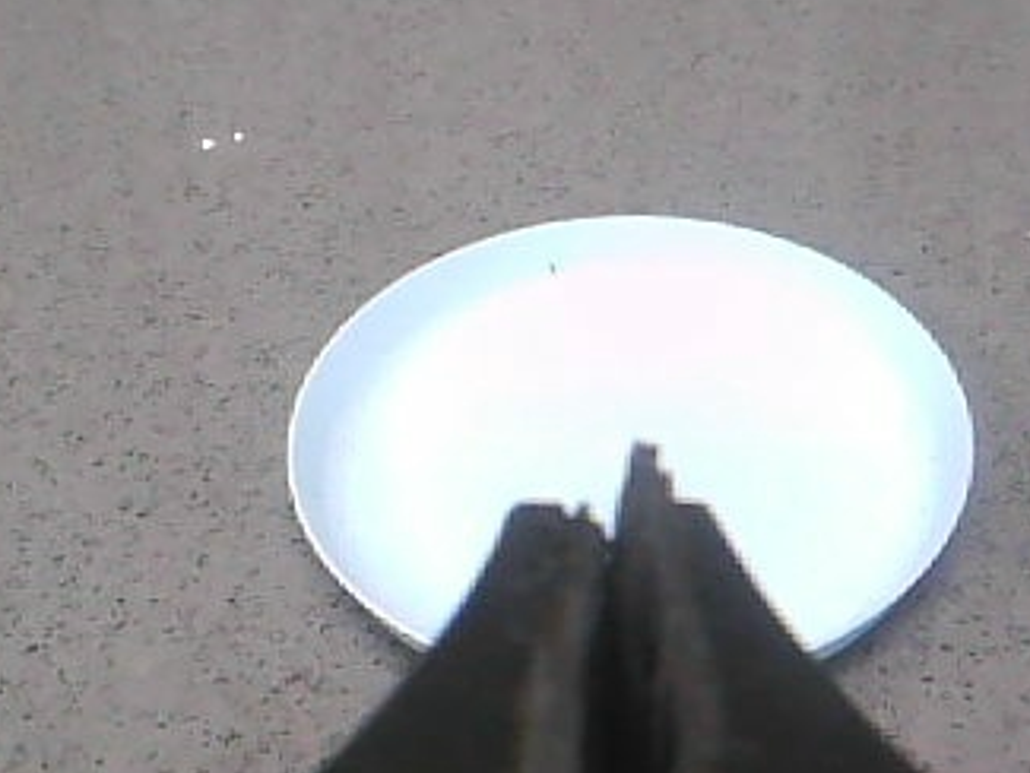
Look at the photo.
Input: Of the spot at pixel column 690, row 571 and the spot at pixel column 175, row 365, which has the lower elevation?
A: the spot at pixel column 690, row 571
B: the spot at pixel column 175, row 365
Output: B
